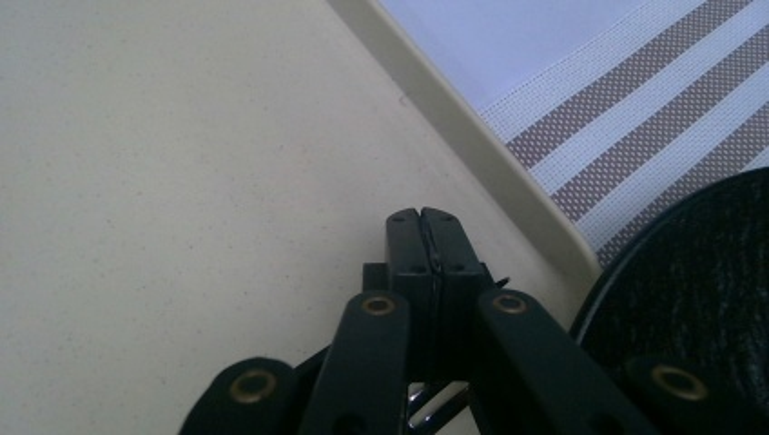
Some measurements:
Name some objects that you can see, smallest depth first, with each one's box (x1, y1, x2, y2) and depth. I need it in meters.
black round pan: [571, 169, 769, 411], 0.104 m
beige speckled tray: [0, 0, 597, 435], 0.118 m
striped woven placemat: [479, 0, 769, 265], 0.147 m

